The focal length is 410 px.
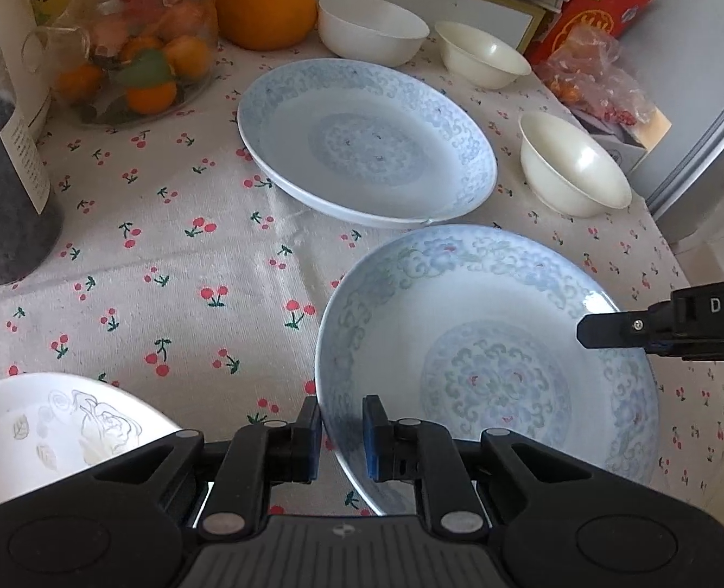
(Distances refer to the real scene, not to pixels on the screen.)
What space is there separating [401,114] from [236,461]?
0.863ft

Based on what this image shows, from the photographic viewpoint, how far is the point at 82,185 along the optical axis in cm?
18.2

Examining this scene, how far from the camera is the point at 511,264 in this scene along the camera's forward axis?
19.3 cm

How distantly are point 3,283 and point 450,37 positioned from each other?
0.42 m

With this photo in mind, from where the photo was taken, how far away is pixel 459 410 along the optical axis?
170 mm

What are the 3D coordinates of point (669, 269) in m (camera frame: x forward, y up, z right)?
(0.289, 0.026, 0.282)

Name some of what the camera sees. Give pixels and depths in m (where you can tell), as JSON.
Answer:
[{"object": "white bowl", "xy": [373, 30]}, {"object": "small cream bowl", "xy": [481, 54]}, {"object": "red box", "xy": [595, 13], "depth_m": 0.480}, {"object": "grey rose", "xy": [103, 423], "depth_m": 0.121}, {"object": "big orange", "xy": [267, 2], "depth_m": 0.249}, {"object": "blue-patterned plate", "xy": [497, 323], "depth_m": 0.191}]

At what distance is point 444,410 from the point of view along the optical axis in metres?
0.17

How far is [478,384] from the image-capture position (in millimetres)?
178

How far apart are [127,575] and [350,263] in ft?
0.57

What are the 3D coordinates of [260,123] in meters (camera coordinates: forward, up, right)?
(0.225, 0.105, -0.061)

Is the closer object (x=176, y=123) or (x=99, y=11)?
(x=99, y=11)

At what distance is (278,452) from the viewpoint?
9.5 centimetres

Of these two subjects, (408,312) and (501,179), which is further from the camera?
(501,179)

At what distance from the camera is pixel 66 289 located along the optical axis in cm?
15.3

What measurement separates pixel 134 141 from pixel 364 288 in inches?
6.65

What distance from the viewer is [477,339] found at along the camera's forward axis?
18.7cm

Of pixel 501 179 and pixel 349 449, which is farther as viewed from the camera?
pixel 501 179
